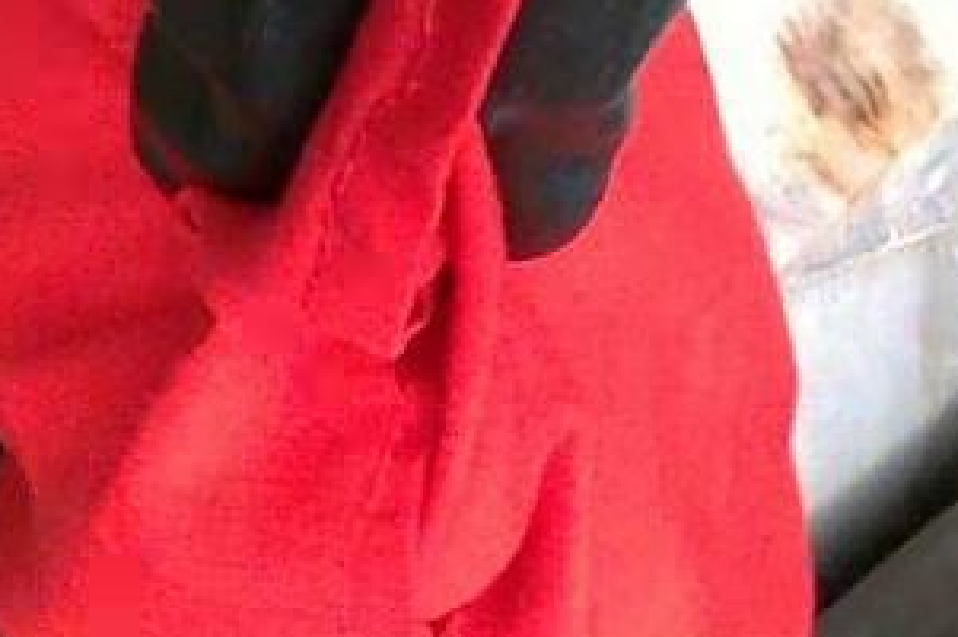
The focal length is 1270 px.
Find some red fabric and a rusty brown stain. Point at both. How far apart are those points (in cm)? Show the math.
Red fabric: pixel (424, 523), depth: about 8.2 cm
Rusty brown stain: pixel (864, 74), depth: about 81.7 cm
Gap in the image plane: about 35.2 cm
Depth gap = 81.7 - 8.2 = 73.5 cm
Distance = sqrt(gap in the image plane^2 + depth gap^2) = sqrt(35.2^2 + 73.5^2) = 81.5 cm
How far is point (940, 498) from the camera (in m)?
1.035
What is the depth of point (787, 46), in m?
0.780
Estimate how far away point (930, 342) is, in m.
0.954
